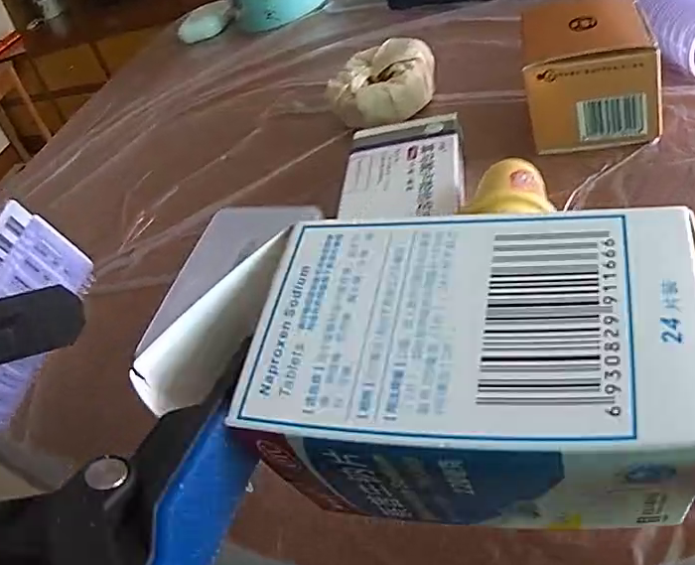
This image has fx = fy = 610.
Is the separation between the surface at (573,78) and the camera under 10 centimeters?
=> Nope.
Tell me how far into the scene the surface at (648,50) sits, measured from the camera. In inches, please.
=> I'd say 8.2 inches.
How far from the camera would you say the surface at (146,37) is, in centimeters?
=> 176.0 centimeters or so.
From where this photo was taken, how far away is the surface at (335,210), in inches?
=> Around 11.1 inches.
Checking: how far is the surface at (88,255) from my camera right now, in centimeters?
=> Somewhere near 32.9 centimeters.
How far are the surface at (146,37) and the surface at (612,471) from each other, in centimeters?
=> I get 197.7 centimeters.
